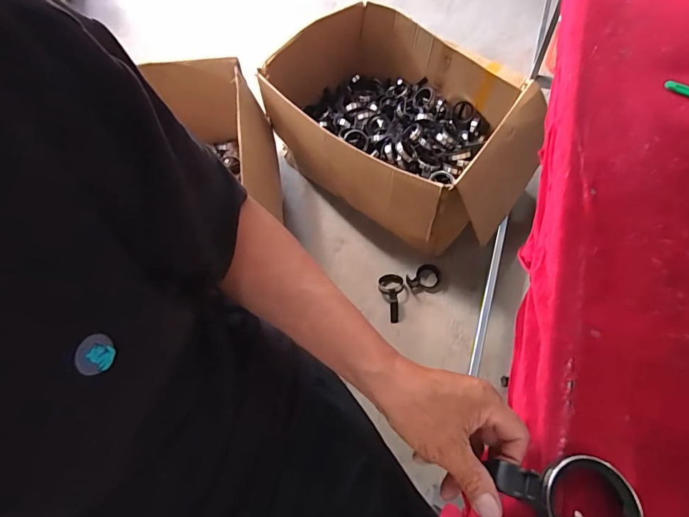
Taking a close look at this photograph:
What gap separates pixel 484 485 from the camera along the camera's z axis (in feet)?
1.078

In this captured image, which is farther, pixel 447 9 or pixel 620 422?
pixel 447 9

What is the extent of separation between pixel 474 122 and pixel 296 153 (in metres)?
0.562

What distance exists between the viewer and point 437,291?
114.3 cm

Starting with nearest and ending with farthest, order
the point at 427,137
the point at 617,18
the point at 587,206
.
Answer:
the point at 587,206 < the point at 617,18 < the point at 427,137

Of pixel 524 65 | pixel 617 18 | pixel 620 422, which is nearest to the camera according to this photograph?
pixel 620 422

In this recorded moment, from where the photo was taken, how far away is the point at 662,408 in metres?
0.352

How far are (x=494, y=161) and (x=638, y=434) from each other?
0.722 m

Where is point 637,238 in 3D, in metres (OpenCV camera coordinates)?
(0.325, -0.022, 0.417)

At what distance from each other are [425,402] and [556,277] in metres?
0.202

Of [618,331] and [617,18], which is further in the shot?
[617,18]

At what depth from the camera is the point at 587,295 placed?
1.313ft

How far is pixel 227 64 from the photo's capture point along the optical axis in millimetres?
1114

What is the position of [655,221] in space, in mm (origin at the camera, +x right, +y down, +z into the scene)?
(353, -41, 422)

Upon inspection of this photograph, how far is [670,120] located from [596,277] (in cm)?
27.0

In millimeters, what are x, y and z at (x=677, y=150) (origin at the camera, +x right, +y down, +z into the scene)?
(423, -136, 461)

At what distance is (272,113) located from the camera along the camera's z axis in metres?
1.176

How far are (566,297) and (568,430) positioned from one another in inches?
4.95

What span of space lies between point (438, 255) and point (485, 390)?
0.852m

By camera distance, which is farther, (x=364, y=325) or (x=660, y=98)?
(x=660, y=98)

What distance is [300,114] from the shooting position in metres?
1.010

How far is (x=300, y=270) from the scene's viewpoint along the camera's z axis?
1.299 feet

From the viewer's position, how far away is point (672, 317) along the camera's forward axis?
38.1 centimetres
